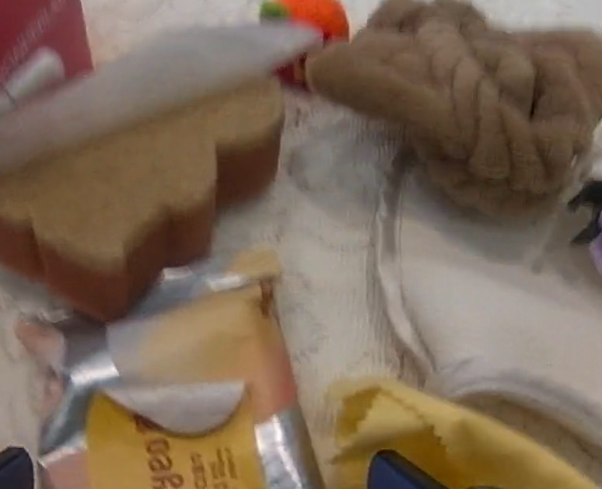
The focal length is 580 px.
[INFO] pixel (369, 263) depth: 21.9 cm
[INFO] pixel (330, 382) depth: 18.9 cm
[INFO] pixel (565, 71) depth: 20.2 cm
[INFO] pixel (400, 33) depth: 21.9 cm
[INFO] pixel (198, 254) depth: 19.9 cm
